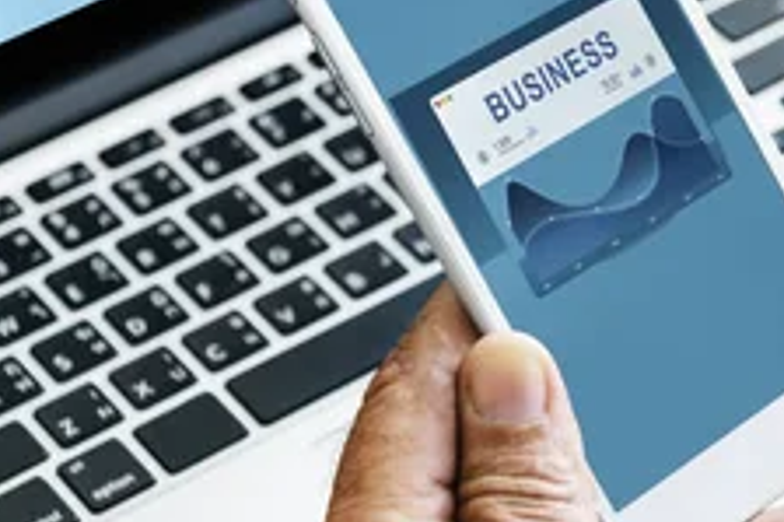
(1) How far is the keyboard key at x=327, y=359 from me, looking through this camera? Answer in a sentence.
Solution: It's 0.754 m away.
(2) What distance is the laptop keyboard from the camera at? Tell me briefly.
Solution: Around 0.764 m.
